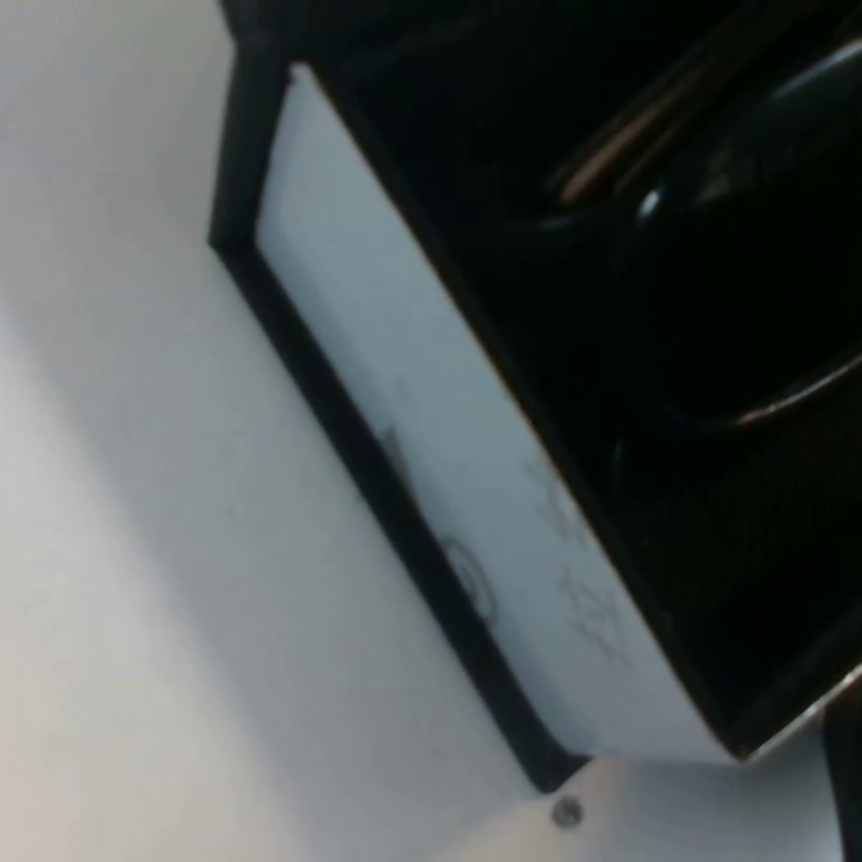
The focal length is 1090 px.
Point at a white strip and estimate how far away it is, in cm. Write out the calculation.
Pixel: (442, 467)
Endpoints: (274, 142), (646, 757)
Size in the image = √((646 − 274)² + (757 − 142)²) = 719 px
Actual size ≈ 6.1 cm
Depth = focal length × actual size ÷ size in the image = 1090 × 6.1 ÷ 719 = 9.2 cm
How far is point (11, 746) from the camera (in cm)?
9.6
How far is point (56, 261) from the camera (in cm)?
10.6
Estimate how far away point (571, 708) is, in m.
0.100
